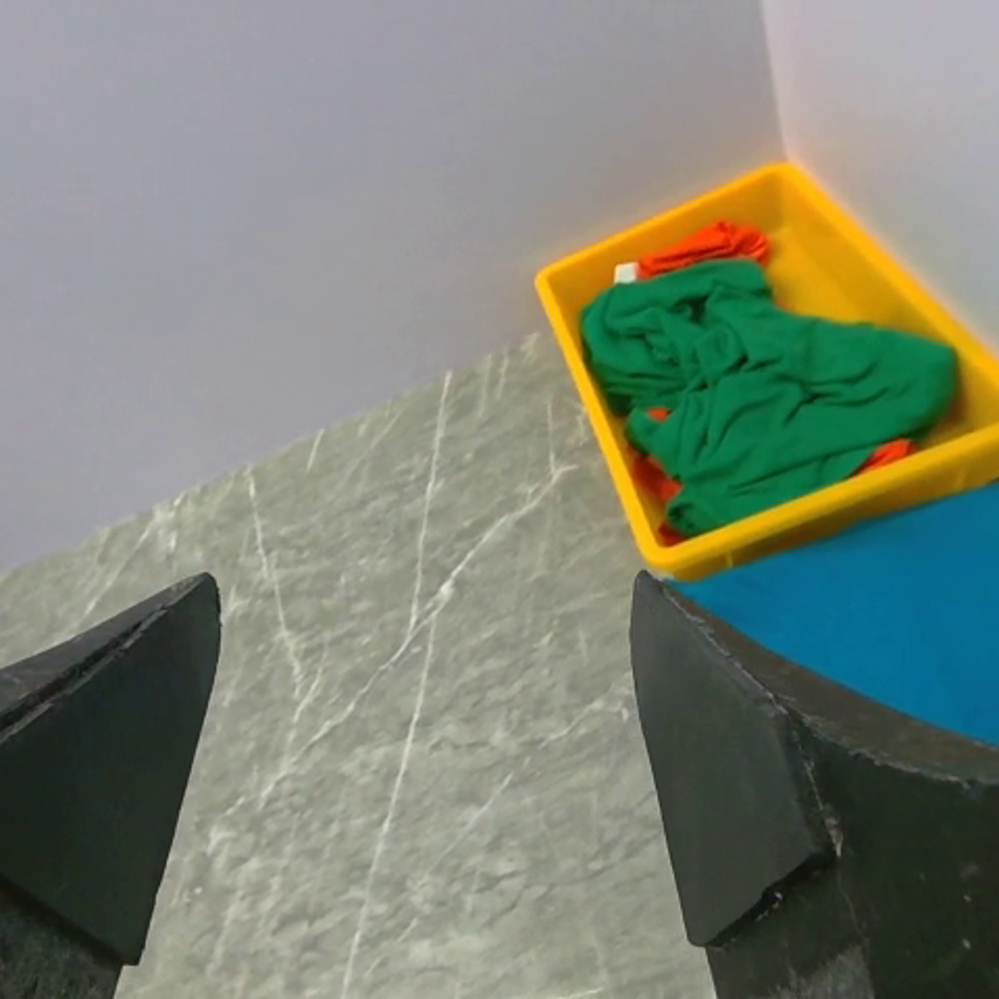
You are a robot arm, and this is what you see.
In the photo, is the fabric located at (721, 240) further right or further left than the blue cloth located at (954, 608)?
left
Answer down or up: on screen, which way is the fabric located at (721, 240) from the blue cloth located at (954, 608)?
up
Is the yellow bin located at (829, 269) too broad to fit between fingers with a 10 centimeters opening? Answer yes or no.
yes
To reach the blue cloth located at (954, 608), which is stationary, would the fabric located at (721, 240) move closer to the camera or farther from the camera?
closer
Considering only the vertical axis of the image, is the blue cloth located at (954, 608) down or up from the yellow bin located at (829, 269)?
down
